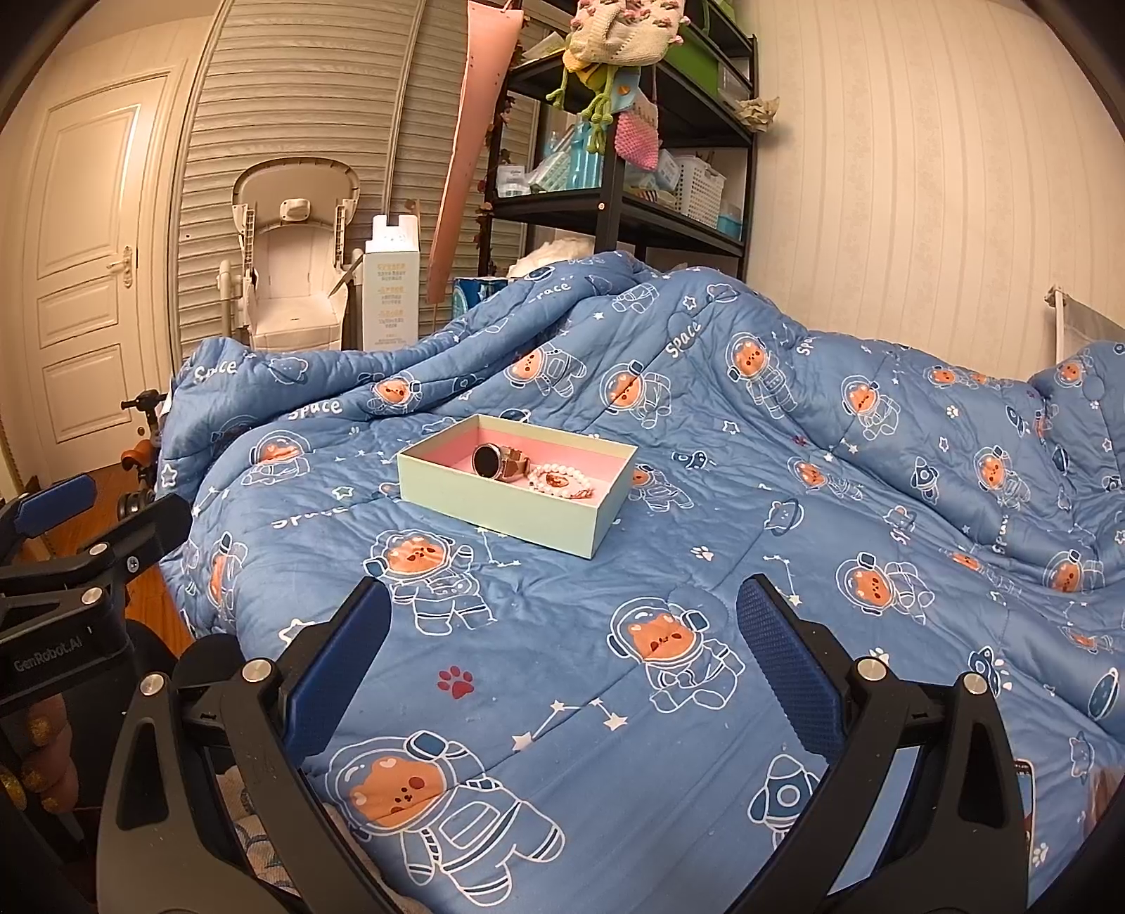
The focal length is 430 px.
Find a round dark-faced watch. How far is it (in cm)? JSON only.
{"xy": [493, 461], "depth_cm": 44.8}
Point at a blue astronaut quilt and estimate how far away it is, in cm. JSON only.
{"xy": [560, 734], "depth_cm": 19.4}
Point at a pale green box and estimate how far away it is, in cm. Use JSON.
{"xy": [564, 525], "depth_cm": 34.3}
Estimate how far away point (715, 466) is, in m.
0.540
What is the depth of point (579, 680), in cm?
23.3
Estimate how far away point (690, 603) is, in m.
0.310
